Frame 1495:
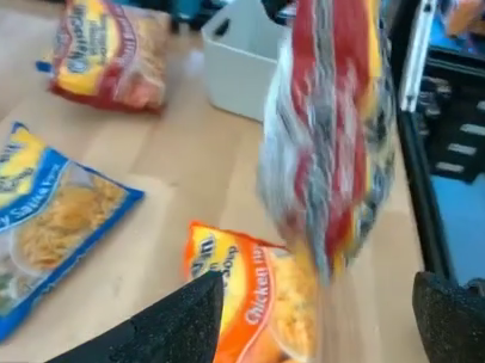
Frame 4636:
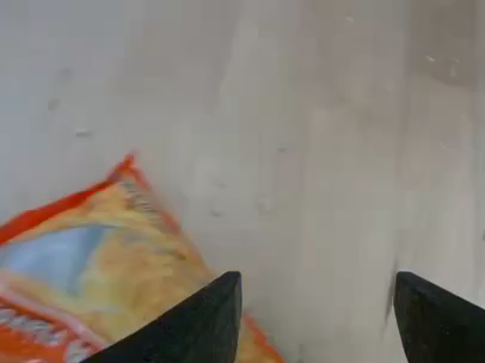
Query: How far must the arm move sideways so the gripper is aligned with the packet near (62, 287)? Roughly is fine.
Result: left by 8 cm
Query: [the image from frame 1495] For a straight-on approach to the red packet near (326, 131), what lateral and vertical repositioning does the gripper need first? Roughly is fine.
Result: right by 1 cm, up by 4 cm
